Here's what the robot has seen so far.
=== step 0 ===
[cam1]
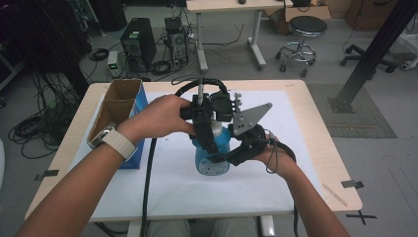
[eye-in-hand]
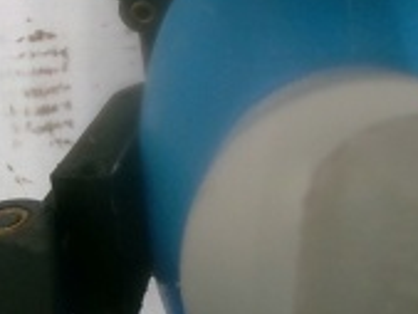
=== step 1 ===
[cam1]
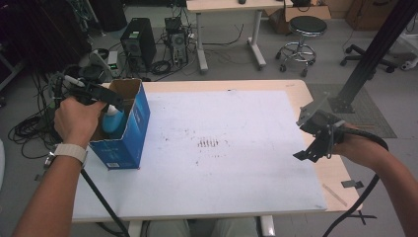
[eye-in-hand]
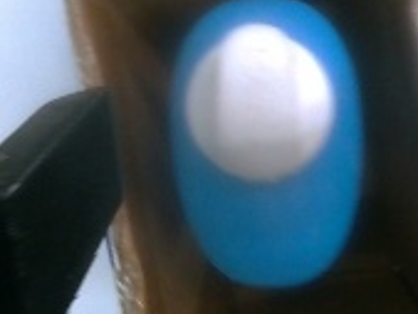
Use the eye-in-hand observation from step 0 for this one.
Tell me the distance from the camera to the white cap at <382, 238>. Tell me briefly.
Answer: Somewhere near 59 mm.
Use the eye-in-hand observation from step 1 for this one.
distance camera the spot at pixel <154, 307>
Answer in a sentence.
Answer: The depth is 156 mm.
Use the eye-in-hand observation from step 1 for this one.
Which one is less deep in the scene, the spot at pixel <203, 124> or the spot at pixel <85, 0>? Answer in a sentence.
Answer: The spot at pixel <203, 124> is nearer the lens.
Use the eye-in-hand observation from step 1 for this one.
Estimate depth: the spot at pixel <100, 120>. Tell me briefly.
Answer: About 96 mm from the camera.
